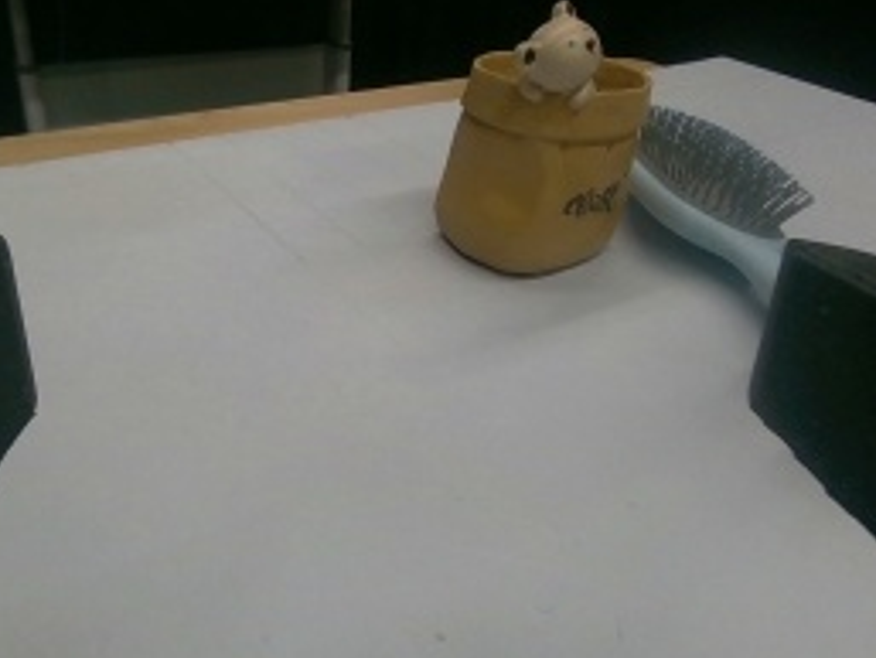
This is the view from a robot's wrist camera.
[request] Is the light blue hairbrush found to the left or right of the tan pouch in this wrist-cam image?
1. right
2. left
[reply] 1
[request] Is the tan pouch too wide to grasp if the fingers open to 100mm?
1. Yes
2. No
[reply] 2
